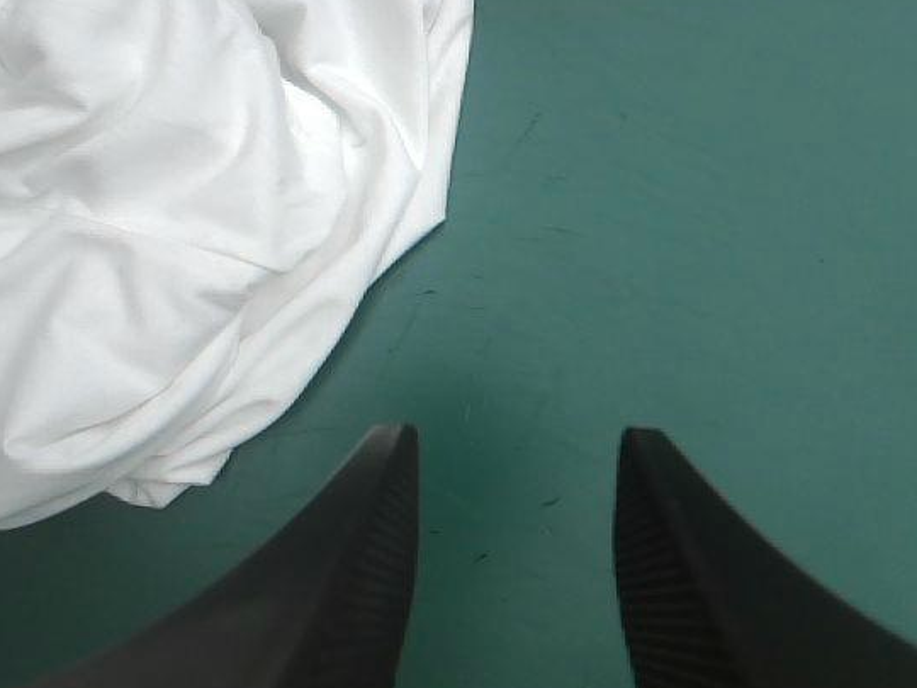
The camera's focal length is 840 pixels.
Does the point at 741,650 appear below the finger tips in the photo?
yes
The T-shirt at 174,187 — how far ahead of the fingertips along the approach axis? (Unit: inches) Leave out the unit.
7
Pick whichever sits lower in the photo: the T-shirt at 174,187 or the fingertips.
the fingertips
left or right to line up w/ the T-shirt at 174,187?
left
